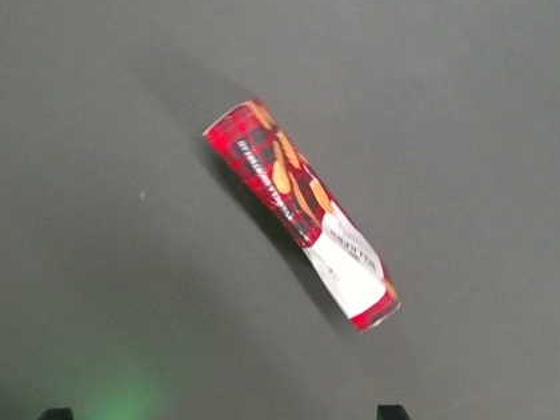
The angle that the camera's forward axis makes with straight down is 12°.
